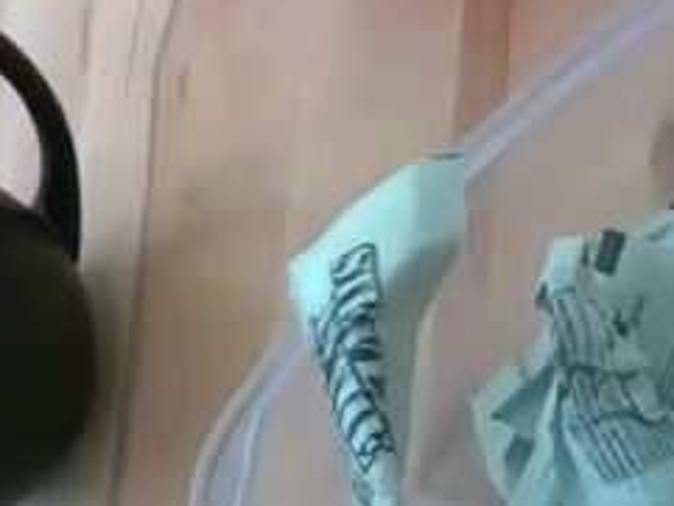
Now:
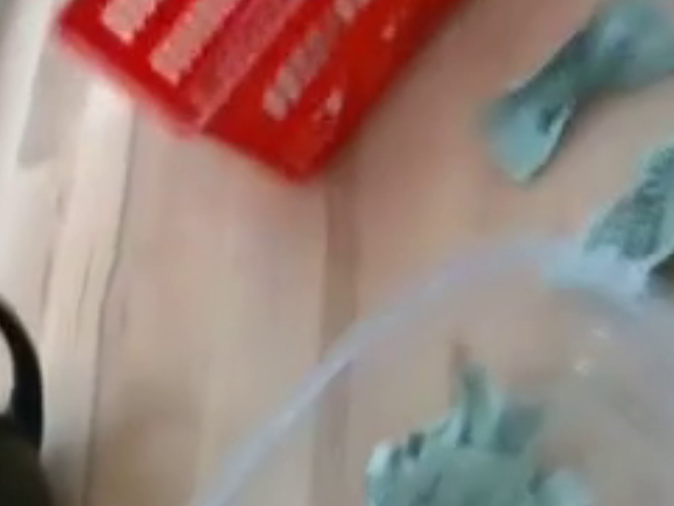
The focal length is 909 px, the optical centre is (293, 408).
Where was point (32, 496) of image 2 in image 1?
[66, 316]
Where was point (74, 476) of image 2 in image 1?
[120, 296]
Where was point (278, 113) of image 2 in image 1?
out of view
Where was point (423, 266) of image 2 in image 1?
out of view
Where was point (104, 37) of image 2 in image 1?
out of view
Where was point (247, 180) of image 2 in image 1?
out of view
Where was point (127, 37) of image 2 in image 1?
out of view
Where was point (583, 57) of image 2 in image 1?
out of view
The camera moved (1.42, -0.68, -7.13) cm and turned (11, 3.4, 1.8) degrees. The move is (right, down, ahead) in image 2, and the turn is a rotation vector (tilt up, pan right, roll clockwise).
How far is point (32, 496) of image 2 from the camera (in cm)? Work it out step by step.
Match in image 1: (66, 316)
Lens distortion: small
With the camera's turn undone = (66, 316) rotated by (-11, -3.4, -1.8) degrees = (8, 499)
Parallax in x = 8 - 32 = -24 px
Pixels from centre = 8 - 293 = -285 px
Depth = (focal length · move right - pixels from centre · move ahead) / parallax = (909 · 1.42 - (-285) · (-7.13)) / (-24) = (1290.78 - 2032.05) / (-24) = -741.27 / (-24) = 30.9 cm
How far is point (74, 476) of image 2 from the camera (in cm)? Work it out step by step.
Match in image 1: (120, 296)
Lens distortion: small
With the camera's turn undone = (120, 296) rotated by (-11, -3.4, -1.8) degrees = (63, 477)
Parallax in x = 63 - 74 = -11 px
Pixels from centre = 63 - 293 = -230 px
Depth = (focal length · move right - pixels from centre · move ahead) / parallax = (909 · 1.42 - (-230) · (-7.13)) / (-11) = (1290.78 - 1639.9) / (-11) = -349.12 / (-11) = 31.7 cm
